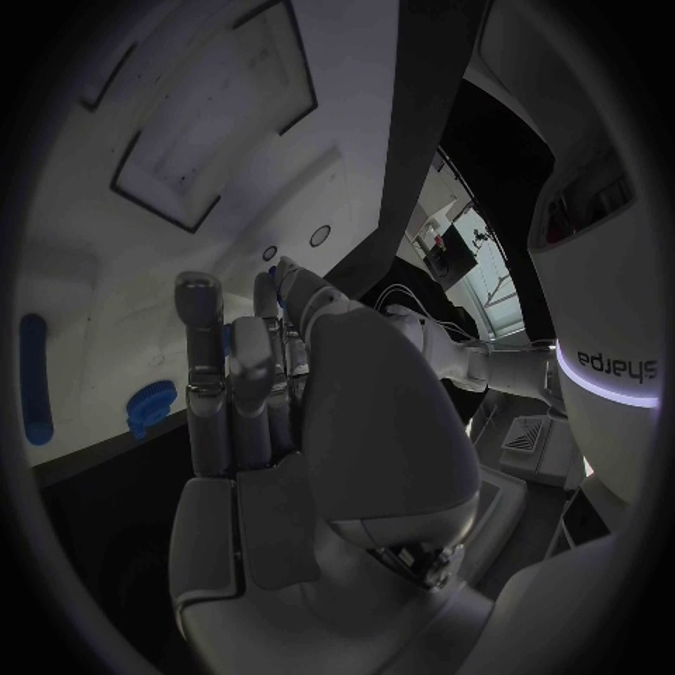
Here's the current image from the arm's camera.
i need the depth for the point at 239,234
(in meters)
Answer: 0.101 m or so.
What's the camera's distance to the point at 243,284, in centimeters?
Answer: 14.3 cm or so.
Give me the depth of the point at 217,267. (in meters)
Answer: The point at 217,267 sits about 0.109 m away.
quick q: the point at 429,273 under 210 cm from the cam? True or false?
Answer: True.
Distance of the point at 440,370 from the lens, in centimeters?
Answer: Roughly 37.6 cm.
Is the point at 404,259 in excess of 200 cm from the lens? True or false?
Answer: False.
